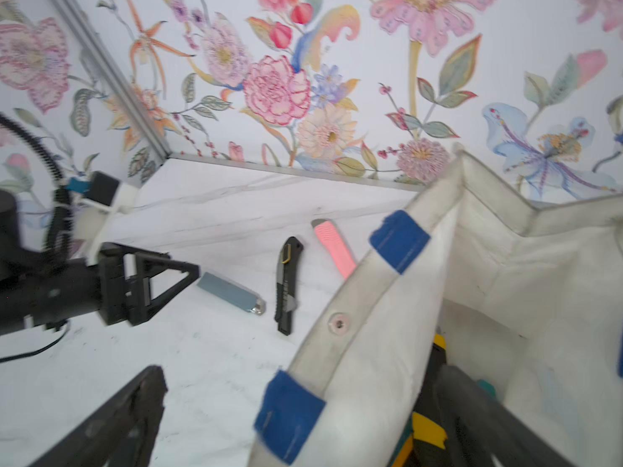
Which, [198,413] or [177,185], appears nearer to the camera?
[198,413]

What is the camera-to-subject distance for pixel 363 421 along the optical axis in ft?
0.64

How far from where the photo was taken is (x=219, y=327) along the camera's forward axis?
44.2 cm

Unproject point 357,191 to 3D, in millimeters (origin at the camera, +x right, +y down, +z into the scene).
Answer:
(89, -78, 557)

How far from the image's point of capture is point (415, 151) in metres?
0.53

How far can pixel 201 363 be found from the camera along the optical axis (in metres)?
0.41

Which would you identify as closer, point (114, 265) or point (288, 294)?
point (114, 265)

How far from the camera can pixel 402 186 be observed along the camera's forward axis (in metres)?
0.55

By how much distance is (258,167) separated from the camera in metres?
0.70

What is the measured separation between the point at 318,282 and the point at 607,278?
0.33 meters

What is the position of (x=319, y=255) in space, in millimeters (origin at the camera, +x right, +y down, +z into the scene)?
(13, 34, 487)

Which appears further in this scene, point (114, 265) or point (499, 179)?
point (114, 265)

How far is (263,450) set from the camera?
0.16 meters

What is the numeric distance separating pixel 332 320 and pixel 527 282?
7.06 inches

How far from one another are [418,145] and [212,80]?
1.445 ft

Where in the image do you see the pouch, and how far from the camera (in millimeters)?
(538,261), 234 millimeters

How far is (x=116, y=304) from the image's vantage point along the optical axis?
28.1cm

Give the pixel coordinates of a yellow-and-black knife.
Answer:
(428, 432)

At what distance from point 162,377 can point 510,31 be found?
0.49m
